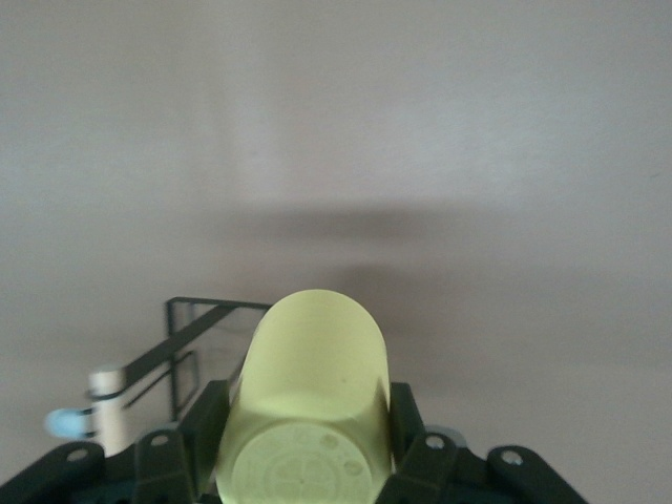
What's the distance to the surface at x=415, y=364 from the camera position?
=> about 37.5 cm
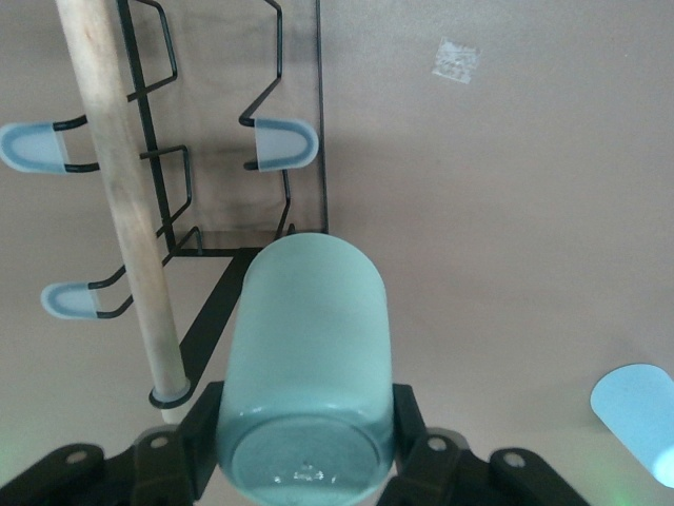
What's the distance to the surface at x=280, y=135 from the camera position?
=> about 15.8 cm
